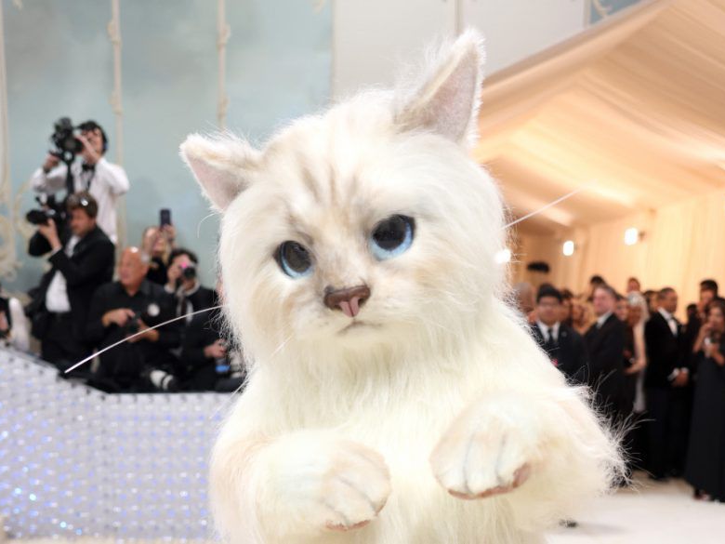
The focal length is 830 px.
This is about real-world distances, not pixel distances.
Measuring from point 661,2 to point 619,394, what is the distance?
102 inches

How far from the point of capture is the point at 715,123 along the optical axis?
257 inches

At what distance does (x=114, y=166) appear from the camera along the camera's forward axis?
5003mm

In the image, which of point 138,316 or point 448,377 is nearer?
point 448,377

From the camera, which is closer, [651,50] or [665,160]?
[651,50]

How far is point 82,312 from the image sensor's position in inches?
168

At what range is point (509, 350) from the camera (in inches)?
49.3

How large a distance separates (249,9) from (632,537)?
4526 mm

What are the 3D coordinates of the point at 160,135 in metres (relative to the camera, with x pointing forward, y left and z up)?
(6.41, 1.55, 1.05)

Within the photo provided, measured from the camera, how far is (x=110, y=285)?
13.2 ft

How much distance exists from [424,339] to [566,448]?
254mm

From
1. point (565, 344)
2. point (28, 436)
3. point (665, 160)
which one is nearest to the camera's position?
point (28, 436)

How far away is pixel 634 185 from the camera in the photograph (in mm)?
8176

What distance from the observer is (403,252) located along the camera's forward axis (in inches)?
45.4

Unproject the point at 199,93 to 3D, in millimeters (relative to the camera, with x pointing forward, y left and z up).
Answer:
(6409, 1249, 1368)

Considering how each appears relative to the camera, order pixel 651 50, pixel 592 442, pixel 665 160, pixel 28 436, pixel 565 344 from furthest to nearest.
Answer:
pixel 665 160
pixel 651 50
pixel 565 344
pixel 28 436
pixel 592 442

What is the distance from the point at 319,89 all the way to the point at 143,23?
1.43m

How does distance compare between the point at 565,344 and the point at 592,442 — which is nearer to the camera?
the point at 592,442

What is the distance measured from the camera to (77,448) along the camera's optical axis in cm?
368

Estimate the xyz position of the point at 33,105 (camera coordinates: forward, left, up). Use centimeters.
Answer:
(632, 247, 125)

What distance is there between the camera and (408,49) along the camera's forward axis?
19.9ft

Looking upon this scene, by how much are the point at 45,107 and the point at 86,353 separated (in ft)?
9.58

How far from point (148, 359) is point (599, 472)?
126 inches
